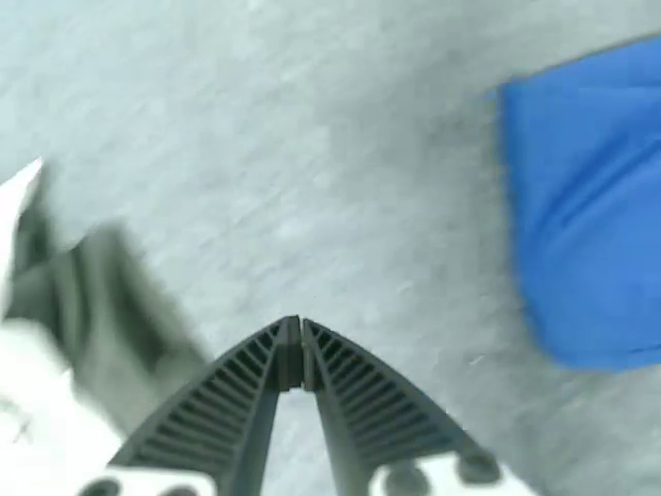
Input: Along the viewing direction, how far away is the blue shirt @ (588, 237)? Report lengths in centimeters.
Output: about 24.0 centimeters
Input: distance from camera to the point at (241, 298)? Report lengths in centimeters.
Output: about 25.7 centimeters
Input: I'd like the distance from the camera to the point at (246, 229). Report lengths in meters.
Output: about 0.249 meters
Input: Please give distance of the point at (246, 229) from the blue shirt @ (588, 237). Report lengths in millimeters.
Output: about 176 millimeters
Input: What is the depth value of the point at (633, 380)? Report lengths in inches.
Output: about 10.1 inches
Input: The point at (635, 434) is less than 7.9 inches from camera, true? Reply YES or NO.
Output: NO
